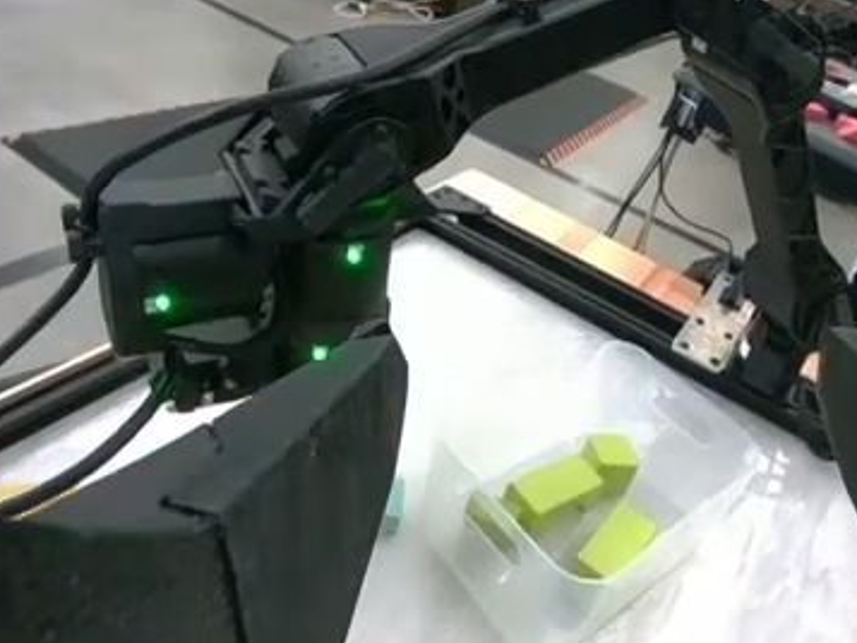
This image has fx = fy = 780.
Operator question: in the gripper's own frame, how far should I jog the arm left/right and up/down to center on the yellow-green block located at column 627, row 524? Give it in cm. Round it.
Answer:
4cm right, 28cm down
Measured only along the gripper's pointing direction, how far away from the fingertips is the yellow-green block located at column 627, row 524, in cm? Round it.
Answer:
roughly 29cm
